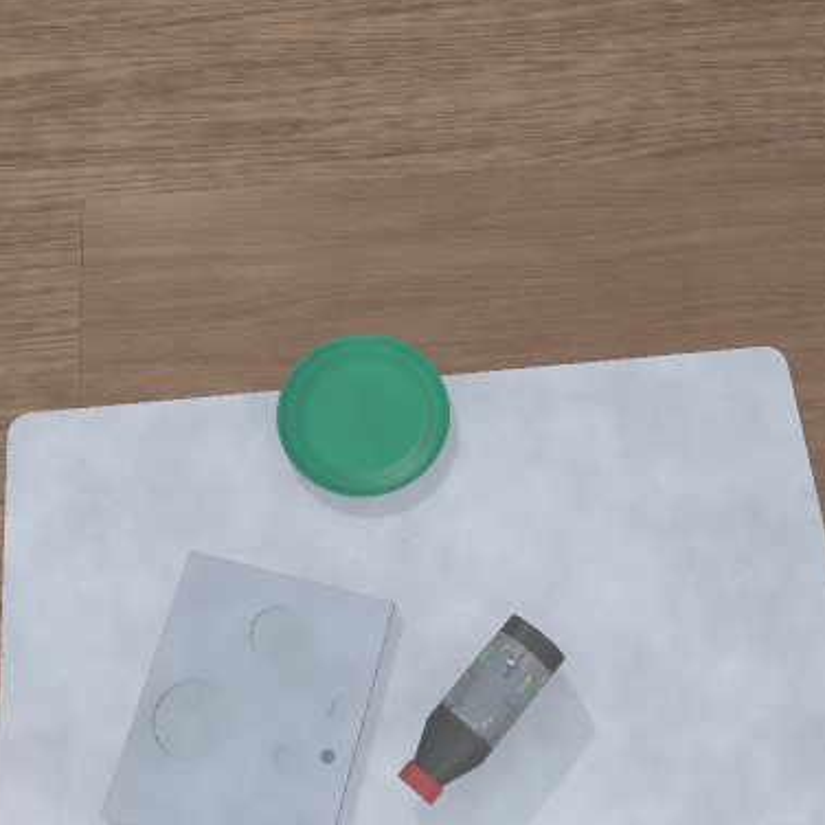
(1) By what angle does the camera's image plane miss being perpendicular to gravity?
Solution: 19°
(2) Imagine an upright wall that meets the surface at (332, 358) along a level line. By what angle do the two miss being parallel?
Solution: 70°
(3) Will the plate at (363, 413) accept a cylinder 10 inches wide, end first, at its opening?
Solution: no
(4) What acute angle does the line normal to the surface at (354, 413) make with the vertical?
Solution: 0°
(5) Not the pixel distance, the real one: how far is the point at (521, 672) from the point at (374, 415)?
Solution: 9 inches
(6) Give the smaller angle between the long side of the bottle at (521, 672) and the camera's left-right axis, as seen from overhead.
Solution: 49°
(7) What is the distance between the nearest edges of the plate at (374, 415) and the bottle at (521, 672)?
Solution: 5 inches
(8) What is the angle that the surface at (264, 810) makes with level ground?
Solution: 0°
